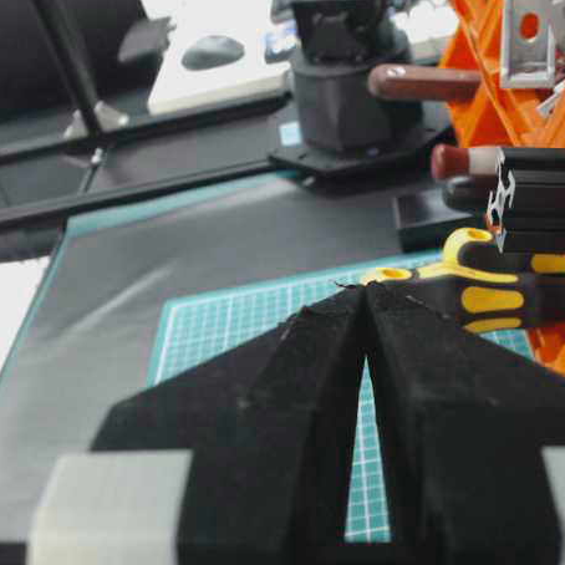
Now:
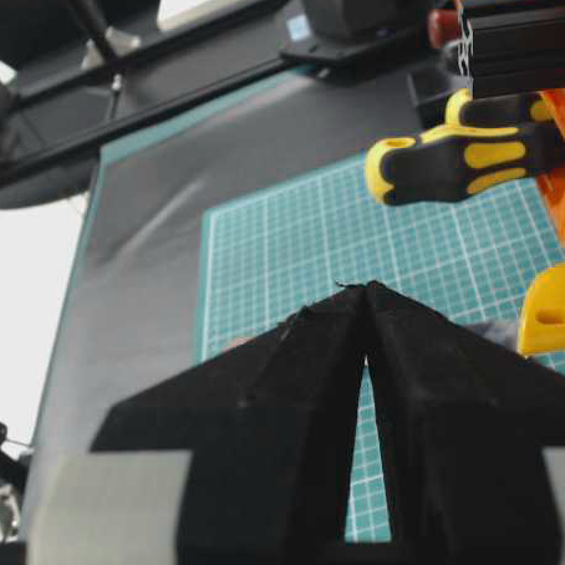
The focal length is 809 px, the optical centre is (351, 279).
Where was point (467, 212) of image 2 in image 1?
hidden
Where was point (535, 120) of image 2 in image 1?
[535, 271]
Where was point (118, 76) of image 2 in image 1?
[99, 150]
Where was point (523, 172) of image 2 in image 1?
[518, 323]
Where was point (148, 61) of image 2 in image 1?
[133, 141]
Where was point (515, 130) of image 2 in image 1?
[515, 278]
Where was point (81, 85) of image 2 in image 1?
[60, 153]
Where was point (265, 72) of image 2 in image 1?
[249, 171]
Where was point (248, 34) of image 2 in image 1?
[238, 131]
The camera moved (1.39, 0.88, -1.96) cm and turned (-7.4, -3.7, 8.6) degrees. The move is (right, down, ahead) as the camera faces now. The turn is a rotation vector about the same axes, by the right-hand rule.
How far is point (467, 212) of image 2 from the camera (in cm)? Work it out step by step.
Match in image 1: hidden, so can't triangulate
Depth ≈ 56.3 cm
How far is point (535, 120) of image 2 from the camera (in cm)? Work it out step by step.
Match in image 1: (535, 271)
Lens distortion: small
With the camera's turn undone = (535, 271) rotated by (7.4, 3.7, -8.6) degrees = (582, 133)
Shift in x = 582 − 535 = 47 px
Pixels from centre = 582 − 351 = 231 px
Depth = (focal length × move right − pixels from centre × move ahead) ÷ shift = (809 × 1.39 − 231 × (-1.96)) ÷ 47 = (1124.51 − (-452.76)) ÷ 47 = 1577.27 ÷ 47 = 33.6 cm
